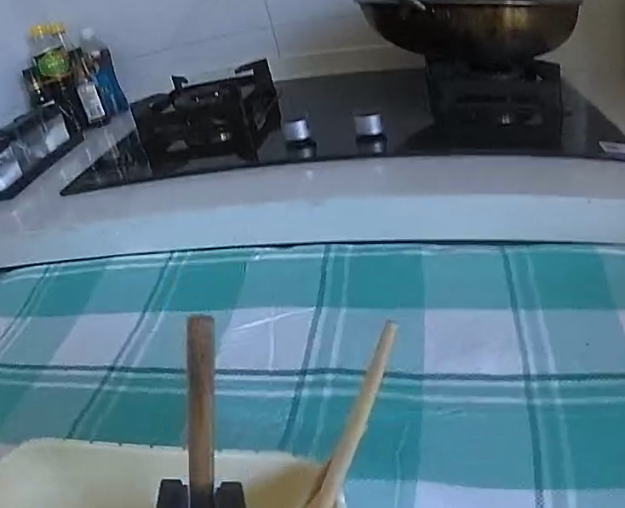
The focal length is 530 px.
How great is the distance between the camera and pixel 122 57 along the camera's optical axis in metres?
1.033

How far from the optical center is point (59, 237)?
1.935 ft

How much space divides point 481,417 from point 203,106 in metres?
0.593

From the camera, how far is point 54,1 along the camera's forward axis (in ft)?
3.171

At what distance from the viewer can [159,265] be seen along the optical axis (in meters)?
0.553

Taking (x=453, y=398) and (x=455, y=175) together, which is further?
(x=455, y=175)

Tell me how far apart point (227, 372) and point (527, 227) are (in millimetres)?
315

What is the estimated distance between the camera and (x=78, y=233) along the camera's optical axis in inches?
22.95

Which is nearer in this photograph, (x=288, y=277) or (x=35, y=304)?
(x=288, y=277)

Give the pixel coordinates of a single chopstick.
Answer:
[201,406]

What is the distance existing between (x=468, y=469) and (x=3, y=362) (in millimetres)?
447

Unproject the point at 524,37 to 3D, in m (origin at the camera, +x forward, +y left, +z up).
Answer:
(0.570, -0.270, 0.272)

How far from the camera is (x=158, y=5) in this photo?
3.183 ft

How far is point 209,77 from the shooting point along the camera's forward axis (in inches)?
41.21

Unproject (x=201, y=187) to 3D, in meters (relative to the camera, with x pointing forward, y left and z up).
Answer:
(0.588, 0.124, 0.077)

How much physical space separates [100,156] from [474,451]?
2.380 feet

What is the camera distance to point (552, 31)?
1.890ft

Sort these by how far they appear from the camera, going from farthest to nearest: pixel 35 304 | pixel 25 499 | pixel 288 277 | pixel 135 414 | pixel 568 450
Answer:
pixel 35 304 → pixel 288 277 → pixel 135 414 → pixel 568 450 → pixel 25 499
